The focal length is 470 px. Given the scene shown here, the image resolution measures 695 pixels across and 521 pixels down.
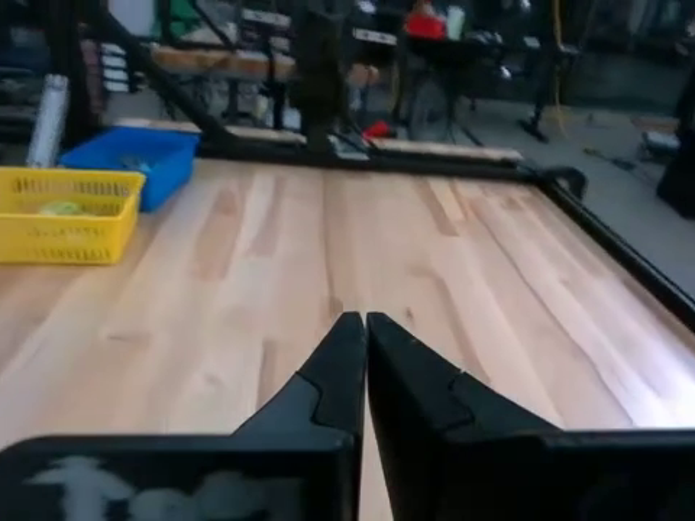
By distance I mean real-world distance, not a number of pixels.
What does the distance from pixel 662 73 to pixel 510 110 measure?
1311mm

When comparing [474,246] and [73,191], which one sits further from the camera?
[474,246]

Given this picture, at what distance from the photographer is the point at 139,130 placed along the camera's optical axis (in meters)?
0.65

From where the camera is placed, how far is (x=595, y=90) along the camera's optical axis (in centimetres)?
442.3

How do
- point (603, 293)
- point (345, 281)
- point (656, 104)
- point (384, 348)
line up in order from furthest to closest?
point (656, 104)
point (603, 293)
point (345, 281)
point (384, 348)

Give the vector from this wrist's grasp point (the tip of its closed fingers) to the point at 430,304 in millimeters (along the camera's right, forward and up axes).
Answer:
(72, 345, -24)

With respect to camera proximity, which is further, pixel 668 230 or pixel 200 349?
pixel 668 230

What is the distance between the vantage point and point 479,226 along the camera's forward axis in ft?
2.03

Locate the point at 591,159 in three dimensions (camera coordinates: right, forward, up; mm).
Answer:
(2024, 3986, 838)

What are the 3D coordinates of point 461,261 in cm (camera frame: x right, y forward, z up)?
(12.6, 53.4, -0.1)

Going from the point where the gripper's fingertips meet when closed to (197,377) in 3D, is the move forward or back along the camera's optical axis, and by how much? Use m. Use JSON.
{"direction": "forward", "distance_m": 0.231}

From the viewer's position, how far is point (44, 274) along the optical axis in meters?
0.42

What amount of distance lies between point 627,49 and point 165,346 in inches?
198.93

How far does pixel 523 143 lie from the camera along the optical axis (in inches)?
156.02

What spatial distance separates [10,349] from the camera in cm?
34.0

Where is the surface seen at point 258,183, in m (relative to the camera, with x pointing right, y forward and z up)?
(-0.126, 0.662, 0.109)

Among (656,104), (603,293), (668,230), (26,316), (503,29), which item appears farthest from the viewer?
(656,104)

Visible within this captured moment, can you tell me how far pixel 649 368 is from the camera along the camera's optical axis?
41.1 cm

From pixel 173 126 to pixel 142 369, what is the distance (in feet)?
1.97

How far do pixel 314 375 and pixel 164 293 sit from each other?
1.255 feet

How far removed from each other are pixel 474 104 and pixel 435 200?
4173mm

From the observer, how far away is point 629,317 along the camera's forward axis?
47.4cm

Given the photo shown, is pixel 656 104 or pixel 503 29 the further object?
pixel 656 104

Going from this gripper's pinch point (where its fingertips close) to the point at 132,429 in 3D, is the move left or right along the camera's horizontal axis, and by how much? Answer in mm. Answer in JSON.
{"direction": "left", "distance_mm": 144}

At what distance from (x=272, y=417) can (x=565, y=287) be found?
0.51 meters

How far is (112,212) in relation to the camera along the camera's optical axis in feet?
1.68

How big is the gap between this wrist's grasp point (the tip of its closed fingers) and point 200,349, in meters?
0.29
